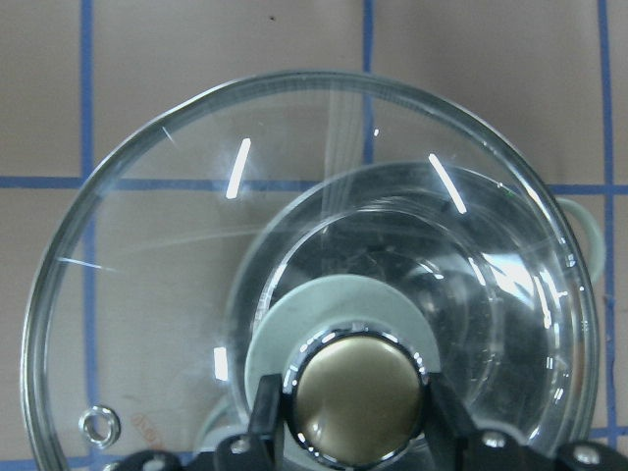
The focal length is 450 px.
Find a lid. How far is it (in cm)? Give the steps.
Location: (282, 250)
Opposite edges: (37, 275), (581, 257)
Span in pixels = sqrt((581 - 37)^2 + (275 - 257)^2) = 544 px
Real span: about 23.4 cm
Depth = focal length * real span / span in pixels = 450 * 23.4 / 544 = 19.4 cm
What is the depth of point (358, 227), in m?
0.215
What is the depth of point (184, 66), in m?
0.399
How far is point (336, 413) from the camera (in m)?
0.141
